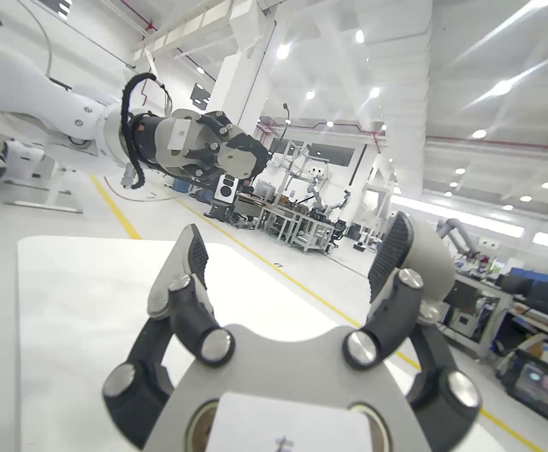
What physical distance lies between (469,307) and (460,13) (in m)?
4.34

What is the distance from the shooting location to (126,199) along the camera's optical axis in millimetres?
3113

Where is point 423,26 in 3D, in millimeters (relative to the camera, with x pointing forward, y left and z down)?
(2632, -1834, -2561)

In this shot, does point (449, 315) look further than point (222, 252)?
Yes

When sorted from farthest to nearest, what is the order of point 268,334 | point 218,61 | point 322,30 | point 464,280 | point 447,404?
point 218,61, point 322,30, point 464,280, point 268,334, point 447,404

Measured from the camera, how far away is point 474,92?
3939mm

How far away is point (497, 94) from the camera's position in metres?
3.75

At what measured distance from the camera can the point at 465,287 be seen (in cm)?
266.4

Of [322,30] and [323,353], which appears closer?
[323,353]

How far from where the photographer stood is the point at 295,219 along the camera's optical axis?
14.449ft

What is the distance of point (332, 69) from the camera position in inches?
196.73

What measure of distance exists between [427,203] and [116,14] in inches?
453.81

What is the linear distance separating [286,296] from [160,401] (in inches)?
23.03

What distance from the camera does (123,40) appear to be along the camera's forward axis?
19.295 feet

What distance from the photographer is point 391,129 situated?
511.5 centimetres

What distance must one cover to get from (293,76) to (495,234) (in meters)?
7.72

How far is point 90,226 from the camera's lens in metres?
1.95

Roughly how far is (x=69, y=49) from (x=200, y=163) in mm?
8560

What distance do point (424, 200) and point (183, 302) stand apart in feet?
27.47

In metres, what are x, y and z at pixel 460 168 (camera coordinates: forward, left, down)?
(5.797, -5.179, -1.314)

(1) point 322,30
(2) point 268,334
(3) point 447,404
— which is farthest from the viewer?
(1) point 322,30

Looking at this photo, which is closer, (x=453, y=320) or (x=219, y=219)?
(x=453, y=320)

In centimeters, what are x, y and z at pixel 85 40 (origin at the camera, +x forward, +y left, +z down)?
(518.3, 563.5, -470.8)
